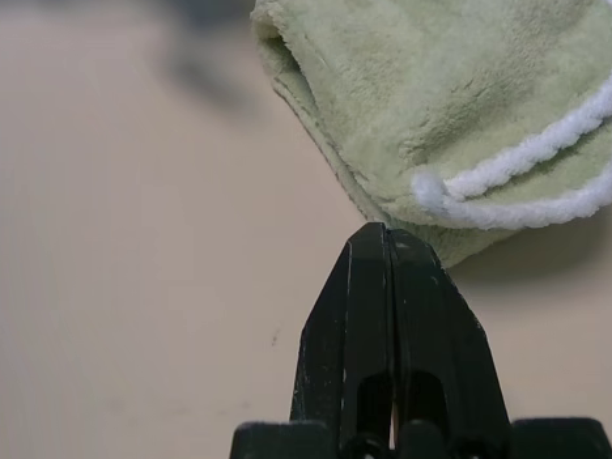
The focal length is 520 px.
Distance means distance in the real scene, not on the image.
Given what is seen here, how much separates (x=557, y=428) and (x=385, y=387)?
0.024 metres

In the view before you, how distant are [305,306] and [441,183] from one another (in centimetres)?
6.4

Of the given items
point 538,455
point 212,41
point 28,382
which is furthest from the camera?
point 212,41

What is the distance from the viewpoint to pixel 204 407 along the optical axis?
0.165 m

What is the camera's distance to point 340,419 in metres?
0.071

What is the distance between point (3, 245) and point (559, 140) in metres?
0.207

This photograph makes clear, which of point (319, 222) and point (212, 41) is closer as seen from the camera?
point (319, 222)

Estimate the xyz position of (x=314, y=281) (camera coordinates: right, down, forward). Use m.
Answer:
(0.003, 0.019, 0.190)

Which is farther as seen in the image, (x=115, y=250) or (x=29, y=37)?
(x=29, y=37)

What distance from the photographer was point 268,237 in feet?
0.660

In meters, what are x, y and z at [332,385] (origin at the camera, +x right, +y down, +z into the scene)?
(0.004, 0.023, 0.076)

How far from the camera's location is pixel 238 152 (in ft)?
0.741

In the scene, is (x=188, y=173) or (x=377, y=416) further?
(x=188, y=173)

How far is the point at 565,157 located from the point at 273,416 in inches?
5.20

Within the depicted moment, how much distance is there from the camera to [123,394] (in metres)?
0.168

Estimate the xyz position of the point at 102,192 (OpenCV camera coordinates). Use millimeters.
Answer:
(-83, -15, 213)

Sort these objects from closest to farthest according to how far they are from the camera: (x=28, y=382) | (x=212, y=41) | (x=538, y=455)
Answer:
(x=538, y=455) → (x=28, y=382) → (x=212, y=41)

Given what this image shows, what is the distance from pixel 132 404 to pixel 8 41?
211mm

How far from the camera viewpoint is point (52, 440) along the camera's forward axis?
160mm

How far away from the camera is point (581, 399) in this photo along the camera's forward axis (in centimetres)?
16.4

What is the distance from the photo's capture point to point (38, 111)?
0.240m

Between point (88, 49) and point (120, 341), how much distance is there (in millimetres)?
167

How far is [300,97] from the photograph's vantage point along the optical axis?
23.9 centimetres
